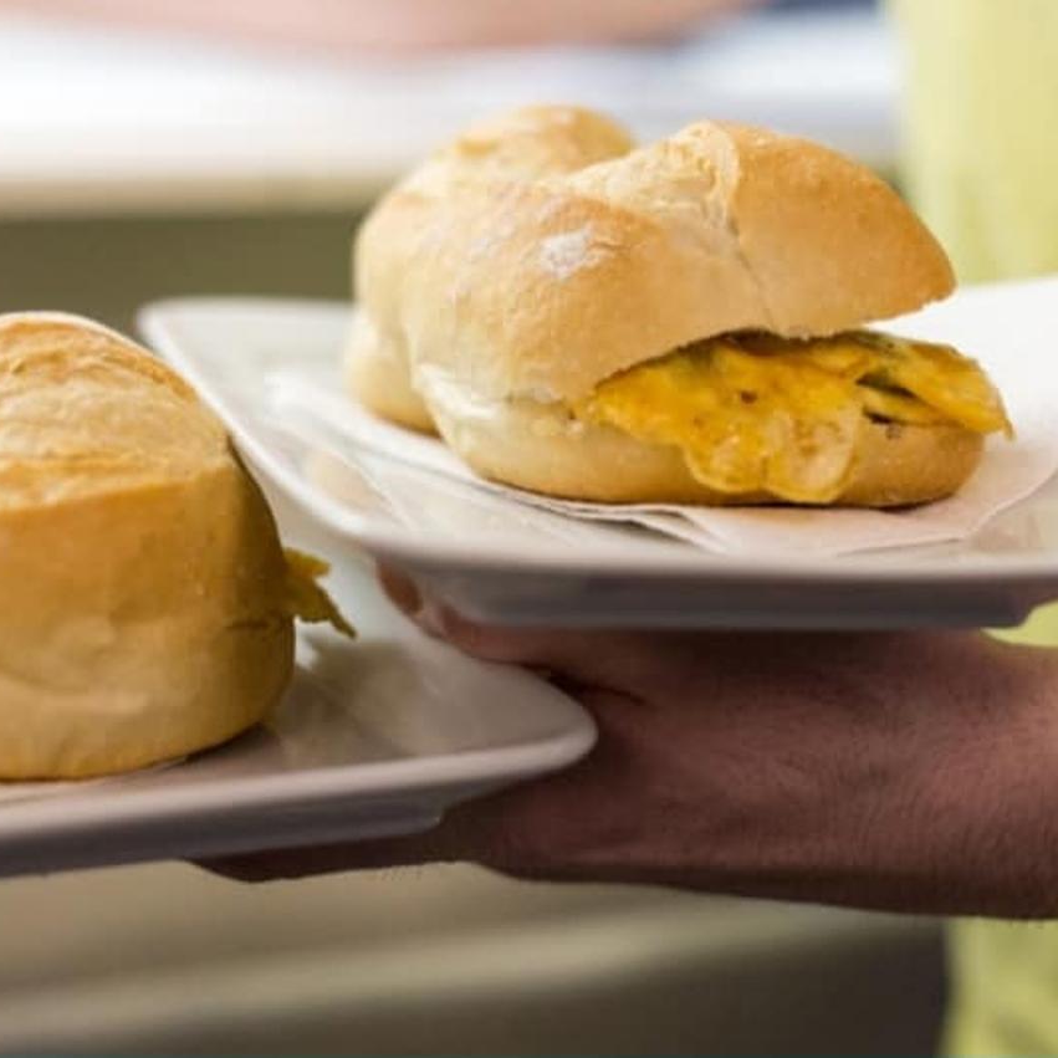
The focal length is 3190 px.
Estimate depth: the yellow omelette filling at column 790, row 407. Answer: 61.1 cm.
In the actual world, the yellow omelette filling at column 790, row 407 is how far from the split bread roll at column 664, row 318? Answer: 3.0 cm.
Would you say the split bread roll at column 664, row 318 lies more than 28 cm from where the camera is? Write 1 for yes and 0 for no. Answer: 1
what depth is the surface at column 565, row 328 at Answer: 62.1 cm.
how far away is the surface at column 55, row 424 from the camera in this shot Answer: 56.3 cm.
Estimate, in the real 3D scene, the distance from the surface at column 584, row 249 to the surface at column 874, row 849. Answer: 13.1 cm.
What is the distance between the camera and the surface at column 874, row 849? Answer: 62.7 cm.
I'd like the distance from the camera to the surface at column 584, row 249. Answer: 62.5 cm.
